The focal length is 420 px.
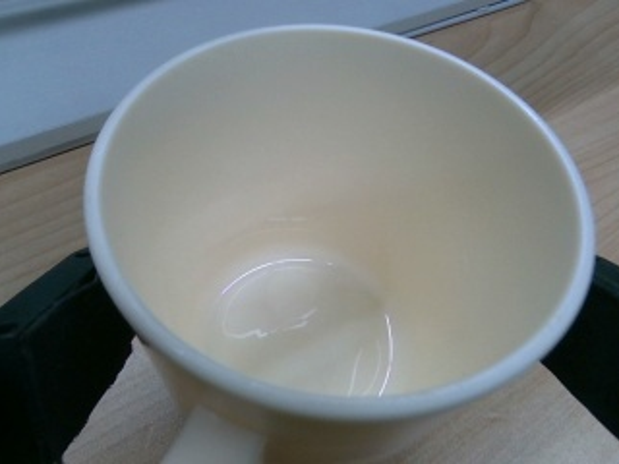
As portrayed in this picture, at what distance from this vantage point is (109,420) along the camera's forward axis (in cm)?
12.5

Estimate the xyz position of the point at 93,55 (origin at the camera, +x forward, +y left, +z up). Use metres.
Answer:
(0.200, 0.107, 0.088)

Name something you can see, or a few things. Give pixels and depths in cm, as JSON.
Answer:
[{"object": "cup", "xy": [329, 240], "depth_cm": 13.5}]

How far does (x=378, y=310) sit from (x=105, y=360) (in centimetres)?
8.2

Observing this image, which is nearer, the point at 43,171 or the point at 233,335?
the point at 233,335

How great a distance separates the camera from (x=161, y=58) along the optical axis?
0.666 ft

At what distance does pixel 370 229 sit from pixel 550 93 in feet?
0.606

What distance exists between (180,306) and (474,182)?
0.075 m

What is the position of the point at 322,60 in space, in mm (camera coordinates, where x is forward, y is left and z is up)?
(95, -3, 39)

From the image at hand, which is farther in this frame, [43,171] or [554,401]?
[43,171]

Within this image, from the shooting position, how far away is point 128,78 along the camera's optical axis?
0.634ft

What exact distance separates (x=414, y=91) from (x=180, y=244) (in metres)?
0.064

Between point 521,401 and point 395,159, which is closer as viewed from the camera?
point 395,159

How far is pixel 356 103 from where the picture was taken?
0.330 ft

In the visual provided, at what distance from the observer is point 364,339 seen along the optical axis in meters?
0.126

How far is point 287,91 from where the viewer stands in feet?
0.318

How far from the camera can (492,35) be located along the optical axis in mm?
273

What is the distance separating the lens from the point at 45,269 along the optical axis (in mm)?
150
